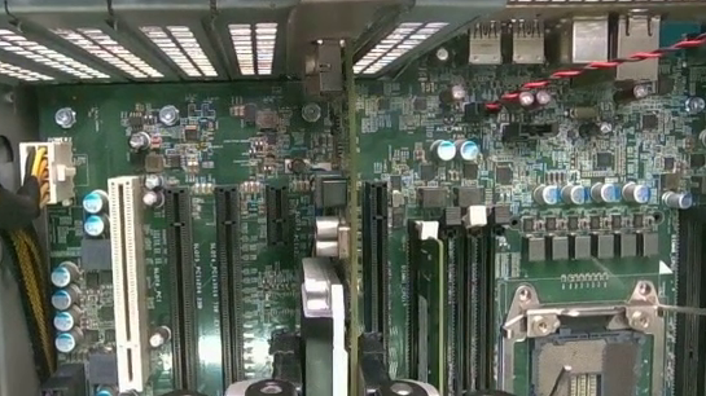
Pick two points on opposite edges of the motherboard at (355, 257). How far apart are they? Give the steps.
True size ≈ 27.4 cm
Endpoints: (51, 257), (676, 257)
Size in pixels = 676 − 51 = 625 px
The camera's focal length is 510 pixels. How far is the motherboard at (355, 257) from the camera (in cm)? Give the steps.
Distance = focal length × true size ÷ size in pixels = 510 × 27.4 ÷ 625 = 22.4 cm
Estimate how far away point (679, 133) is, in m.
0.225
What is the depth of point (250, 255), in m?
0.215
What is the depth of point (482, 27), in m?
0.198
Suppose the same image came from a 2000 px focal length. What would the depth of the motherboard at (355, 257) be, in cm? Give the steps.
Distance = focal length × true size ÷ size in pixels = 2000 × 27.4 ÷ 625 = 87.7 cm
